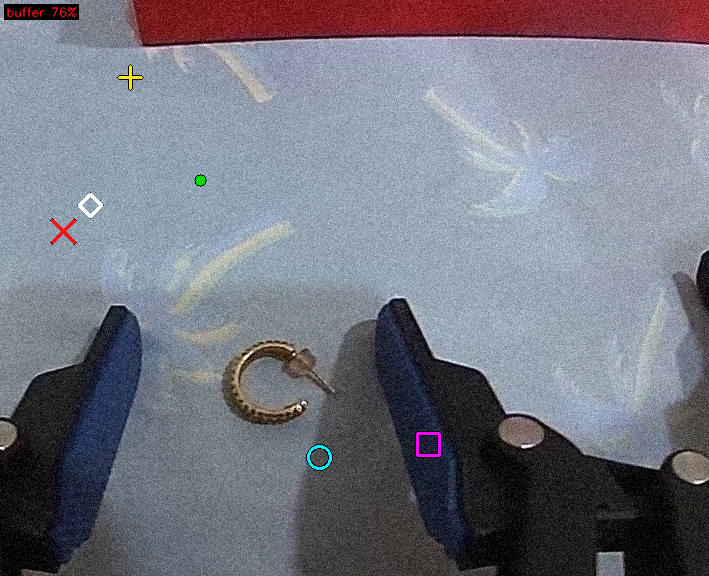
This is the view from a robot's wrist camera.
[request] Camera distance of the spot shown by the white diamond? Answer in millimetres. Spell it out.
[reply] One hundred forty millimetres
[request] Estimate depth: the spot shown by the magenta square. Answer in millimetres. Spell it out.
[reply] Ninety-one millimetres
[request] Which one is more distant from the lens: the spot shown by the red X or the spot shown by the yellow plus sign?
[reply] The spot shown by the yellow plus sign
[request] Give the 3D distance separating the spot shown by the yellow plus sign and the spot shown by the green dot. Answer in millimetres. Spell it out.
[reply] Forty-six millimetres
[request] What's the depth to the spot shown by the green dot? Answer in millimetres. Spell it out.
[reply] One hundred forty-eight millimetres
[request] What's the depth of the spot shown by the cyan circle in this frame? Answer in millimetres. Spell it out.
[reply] One hundred twenty millimetres
